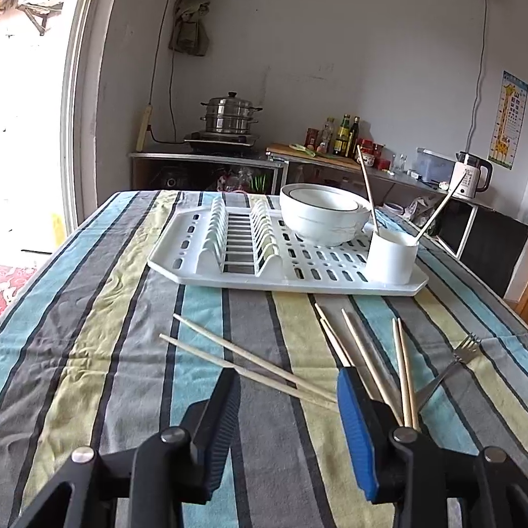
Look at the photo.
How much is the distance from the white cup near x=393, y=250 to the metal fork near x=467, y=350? Approx. 16.0 centimetres
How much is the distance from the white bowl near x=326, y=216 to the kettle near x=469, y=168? Approx. 127.5 centimetres
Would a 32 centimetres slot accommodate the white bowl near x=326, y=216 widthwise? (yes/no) Yes
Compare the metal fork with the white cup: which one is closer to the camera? The metal fork
